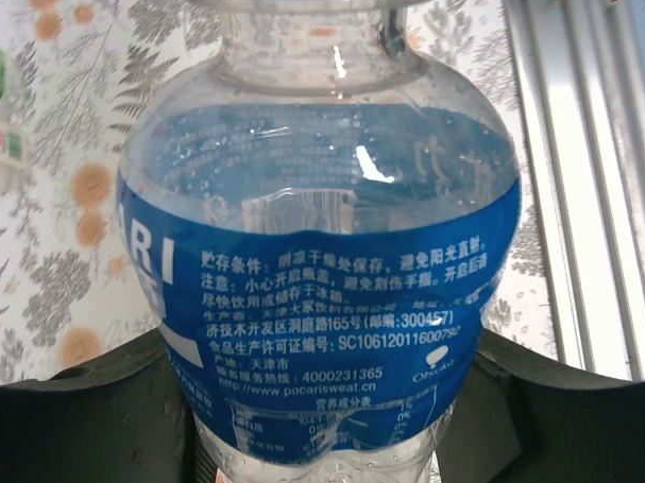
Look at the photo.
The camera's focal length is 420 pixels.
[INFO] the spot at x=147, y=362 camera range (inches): 3
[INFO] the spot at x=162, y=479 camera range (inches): 3
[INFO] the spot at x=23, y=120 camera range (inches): 16
